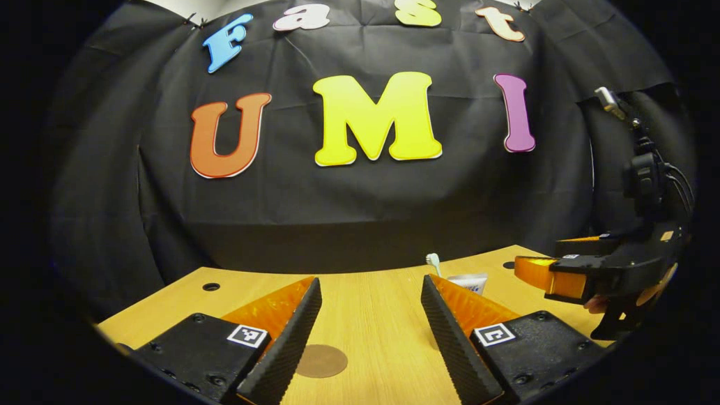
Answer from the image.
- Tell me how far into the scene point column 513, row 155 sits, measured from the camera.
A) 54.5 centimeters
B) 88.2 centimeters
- A
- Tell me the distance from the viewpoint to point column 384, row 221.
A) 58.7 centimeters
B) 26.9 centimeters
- A
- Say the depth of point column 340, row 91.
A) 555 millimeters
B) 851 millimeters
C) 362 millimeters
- A
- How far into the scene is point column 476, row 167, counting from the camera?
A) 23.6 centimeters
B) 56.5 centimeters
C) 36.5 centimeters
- B
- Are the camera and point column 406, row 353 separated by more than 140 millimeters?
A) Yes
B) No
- A
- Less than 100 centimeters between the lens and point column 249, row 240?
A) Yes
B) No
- A
